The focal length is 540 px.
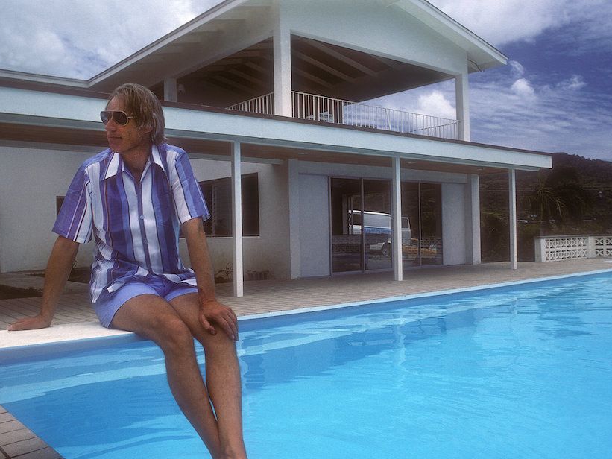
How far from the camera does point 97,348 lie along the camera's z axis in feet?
7.06

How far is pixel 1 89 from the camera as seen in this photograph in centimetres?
560

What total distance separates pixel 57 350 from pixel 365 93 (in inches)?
576

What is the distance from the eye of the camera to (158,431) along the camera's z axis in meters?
3.73

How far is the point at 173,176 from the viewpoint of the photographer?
1882mm

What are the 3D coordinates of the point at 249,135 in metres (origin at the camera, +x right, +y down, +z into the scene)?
(-0.82, -1.36, 7.76)

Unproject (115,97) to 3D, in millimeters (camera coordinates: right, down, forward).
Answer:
(-649, -449, 1822)

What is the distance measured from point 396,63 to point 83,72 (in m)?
62.2

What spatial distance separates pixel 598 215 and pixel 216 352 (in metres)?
24.0

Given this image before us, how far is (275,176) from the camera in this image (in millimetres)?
11663

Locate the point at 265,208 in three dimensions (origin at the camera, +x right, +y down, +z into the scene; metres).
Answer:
(-0.91, -0.48, 12.03)

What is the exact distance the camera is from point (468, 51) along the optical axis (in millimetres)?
14292

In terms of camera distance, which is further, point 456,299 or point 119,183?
point 456,299

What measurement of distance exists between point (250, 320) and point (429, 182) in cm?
916

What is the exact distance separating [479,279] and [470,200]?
4977mm

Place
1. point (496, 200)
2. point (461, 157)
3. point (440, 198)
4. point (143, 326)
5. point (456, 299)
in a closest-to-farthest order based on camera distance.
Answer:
point (143, 326)
point (456, 299)
point (461, 157)
point (440, 198)
point (496, 200)

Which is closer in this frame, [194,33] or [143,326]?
[143,326]

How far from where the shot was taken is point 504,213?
21336 mm

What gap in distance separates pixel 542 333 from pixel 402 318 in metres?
1.74

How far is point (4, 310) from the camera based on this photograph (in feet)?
23.4

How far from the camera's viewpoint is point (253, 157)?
10.9 m

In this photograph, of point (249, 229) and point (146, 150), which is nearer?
point (146, 150)

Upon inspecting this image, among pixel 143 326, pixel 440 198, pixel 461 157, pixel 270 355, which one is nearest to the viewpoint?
pixel 143 326
